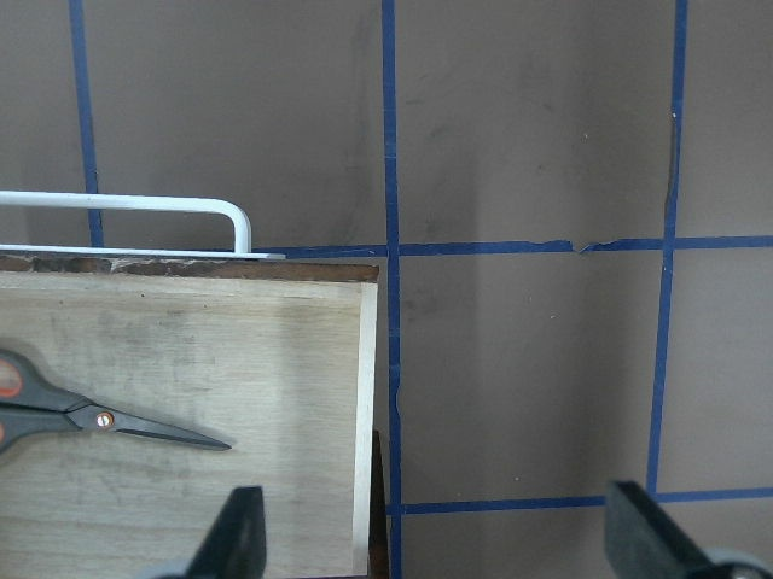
The gripper needs to line up with the scissors at <36, 407>; what side-to-side move does that take? Round it. Use a full sentence. Laterally, the scissors at <36, 407> lie away from the gripper tips by 0.24 m to the left.
How far away along the pointing direction is the scissors at <36, 407> from the gripper fingertips? Round it. Use a full sentence. Ignoring sideways offset, the scissors at <36, 407> are ahead of the fingertips along the tool axis by 0.19 m.
